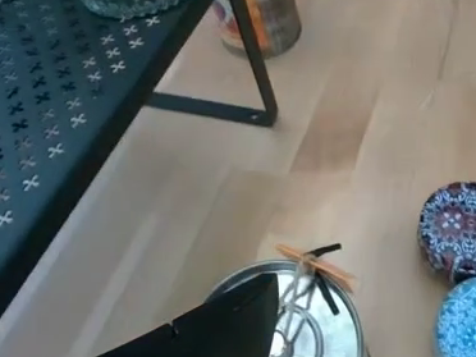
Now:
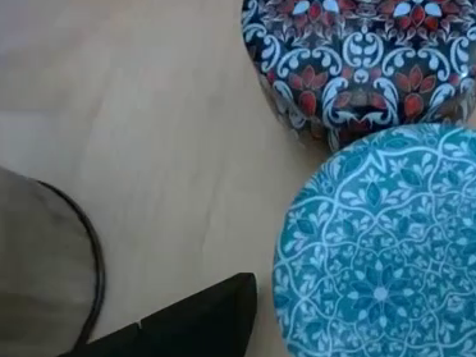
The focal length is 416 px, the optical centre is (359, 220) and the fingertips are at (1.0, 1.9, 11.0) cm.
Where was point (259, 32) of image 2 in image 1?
[428, 232]
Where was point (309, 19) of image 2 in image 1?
[448, 230]
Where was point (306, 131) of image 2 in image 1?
[440, 270]
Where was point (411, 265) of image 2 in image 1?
out of view
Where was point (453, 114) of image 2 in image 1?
out of view
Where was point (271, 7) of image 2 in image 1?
[433, 222]
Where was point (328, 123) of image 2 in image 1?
[453, 271]
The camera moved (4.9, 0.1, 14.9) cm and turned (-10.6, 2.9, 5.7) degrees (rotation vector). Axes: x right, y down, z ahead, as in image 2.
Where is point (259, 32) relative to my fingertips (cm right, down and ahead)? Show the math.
Match in image 1: (428, 232)
Lens distortion: small
Without the rotation = (428, 232) rotated by (10.6, -2.9, -5.7) degrees = (404, 149)
Disparity in x = 404 − 259 = 145 px
Pixels from centre = 404 − 359 = 45 px
Depth = (focal length × move right − pixels from centre × move ahead) ÷ disparity = (416 × 4.9 − 45 × 14.9) ÷ 145 = (2038.4 − 670.5) ÷ 145 = 1367.9 ÷ 145 = 9.4 cm
Right of the camera = (x − centre x) × depth ÷ focal length = (259 − 359) × 9.4 ÷ 416 = -2.3 cm
Down from the camera = (y − centre y) × depth ÷ focal length = (32 − 220) × 9.4 ÷ 416 = -4.2 cm
From the fingertips = (right, down, depth) − fingertips = (-2.3, -4.2, 9.4) − (1.0, 1.9, 11.0) = (-3.3, -6.1, -1.6) cm
Between the fingers? no
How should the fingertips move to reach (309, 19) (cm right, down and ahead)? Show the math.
Match in image 1: (448, 230)
Lens distortion: small
Without the rotation = (448, 230) rotated by (10.6, -2.9, -5.7) degrees = (424, 145)
Disparity in y = 145 − 19 = 126 px
Pixels from centre = 145 − 220 = -75 px
Depth = (focal length × move down − pixels from centre × move ahead) ÷ disparity = (416 × 0.1 − (-75) × 14.9) ÷ 126 = (41.6 − (-1117.5)) ÷ 126 = 1159.1 ÷ 126 = 9.2 cm
Right of the camera = (x − centre x) × depth ÷ focal length = (309 − 359) × 9.2 ÷ 416 = -1.1 cm
Down from the camera = (y − centre y) × depth ÷ focal length = (19 − 220) × 9.2 ÷ 416 = -4.4 cm
From the fingertips = (right, down, depth) − fingertips = (-1.1, -4.4, 9.2) − (1.0, 1.9, 11.0) = (-2.1, -6.3, -1.8) cm
Between the fingers? no
